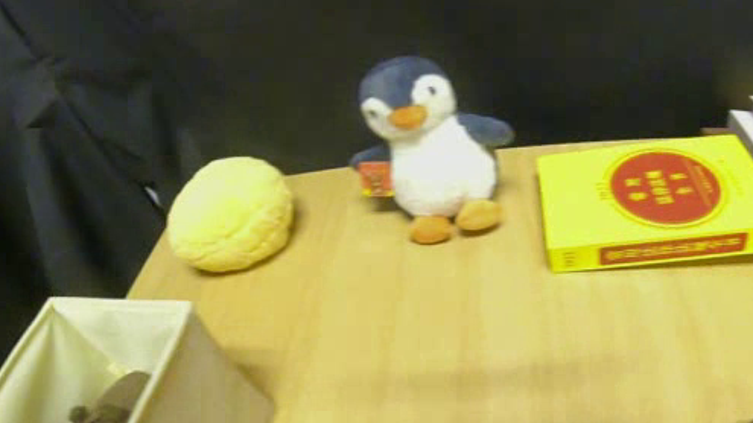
Is the round yellow cushion @ (231,213) closest to the left or right edge of the photo?
A: right B: left

B

If a vertical crop line were drawn between the yellow book and the plush penguin, which side, left or right, should you keep to retain the yellow book?
A: right B: left

A

